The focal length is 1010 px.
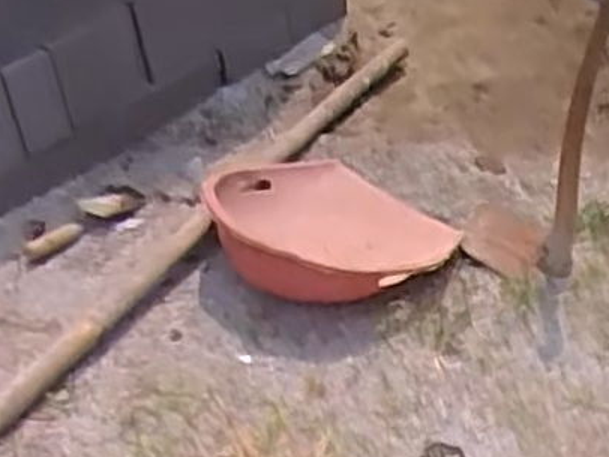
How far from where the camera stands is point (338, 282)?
1.594 meters

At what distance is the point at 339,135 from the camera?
6.487 ft

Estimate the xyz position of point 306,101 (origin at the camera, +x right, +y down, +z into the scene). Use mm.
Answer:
(6, -245, 1962)

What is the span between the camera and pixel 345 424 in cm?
150.9

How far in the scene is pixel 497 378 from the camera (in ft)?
5.160

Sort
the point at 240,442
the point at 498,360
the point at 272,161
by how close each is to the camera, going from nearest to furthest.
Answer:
the point at 240,442 → the point at 498,360 → the point at 272,161

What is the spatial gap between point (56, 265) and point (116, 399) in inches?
11.13

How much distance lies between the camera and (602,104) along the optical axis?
2.175 meters

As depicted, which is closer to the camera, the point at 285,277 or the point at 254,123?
the point at 285,277

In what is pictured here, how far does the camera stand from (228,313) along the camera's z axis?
5.405ft

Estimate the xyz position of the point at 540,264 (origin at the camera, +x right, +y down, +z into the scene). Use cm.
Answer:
(42.7, 6.5, 178.9)

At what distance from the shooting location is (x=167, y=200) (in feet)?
5.926

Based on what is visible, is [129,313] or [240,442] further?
[129,313]

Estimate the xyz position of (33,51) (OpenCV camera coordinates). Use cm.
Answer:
(-40.8, -26.7, 159.0)

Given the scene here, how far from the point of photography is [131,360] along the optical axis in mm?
1572

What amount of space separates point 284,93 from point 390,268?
47.3cm

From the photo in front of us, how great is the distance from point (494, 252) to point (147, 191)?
0.615 metres

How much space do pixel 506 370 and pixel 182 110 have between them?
762 millimetres

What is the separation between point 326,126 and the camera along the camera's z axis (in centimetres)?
196.1

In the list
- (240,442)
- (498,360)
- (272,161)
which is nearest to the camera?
(240,442)

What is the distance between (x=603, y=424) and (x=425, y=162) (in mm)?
650

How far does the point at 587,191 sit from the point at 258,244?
0.707m
